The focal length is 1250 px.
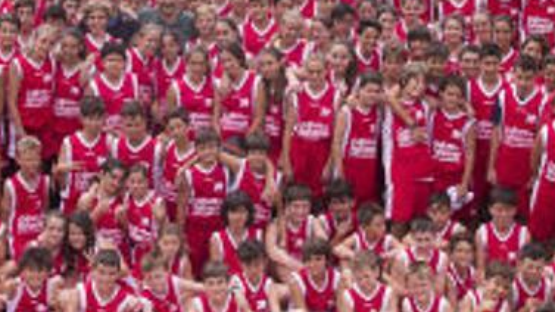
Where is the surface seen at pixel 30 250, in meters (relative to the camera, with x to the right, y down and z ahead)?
(-1.43, 0.55, 7.17)

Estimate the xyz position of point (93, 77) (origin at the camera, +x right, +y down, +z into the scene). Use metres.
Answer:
(-1.35, -0.58, 9.05)

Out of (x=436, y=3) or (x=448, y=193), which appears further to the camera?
(x=436, y=3)

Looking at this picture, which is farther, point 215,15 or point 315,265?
point 215,15

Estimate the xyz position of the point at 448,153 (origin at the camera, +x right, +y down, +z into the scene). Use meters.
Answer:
(1.18, -0.02, 8.69)

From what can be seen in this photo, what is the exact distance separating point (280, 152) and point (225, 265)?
70.9 inches

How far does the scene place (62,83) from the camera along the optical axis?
29.8 ft

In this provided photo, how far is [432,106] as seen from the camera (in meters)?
8.72

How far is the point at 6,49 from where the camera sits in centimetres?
913

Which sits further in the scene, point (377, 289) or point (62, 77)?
point (62, 77)

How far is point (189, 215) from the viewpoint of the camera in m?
8.24

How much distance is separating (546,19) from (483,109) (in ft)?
8.62

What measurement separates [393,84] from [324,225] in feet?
4.37

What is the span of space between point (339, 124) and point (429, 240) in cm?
144

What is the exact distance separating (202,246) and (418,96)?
6.03 ft

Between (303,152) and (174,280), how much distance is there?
1.89m

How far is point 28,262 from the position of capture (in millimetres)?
7127

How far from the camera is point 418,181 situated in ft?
28.2

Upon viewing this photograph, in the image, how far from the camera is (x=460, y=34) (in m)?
9.73

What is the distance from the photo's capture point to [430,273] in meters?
7.18

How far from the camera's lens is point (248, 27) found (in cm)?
1029

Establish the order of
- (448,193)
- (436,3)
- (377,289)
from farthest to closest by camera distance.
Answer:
(436,3) > (448,193) > (377,289)

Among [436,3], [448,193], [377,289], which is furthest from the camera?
[436,3]
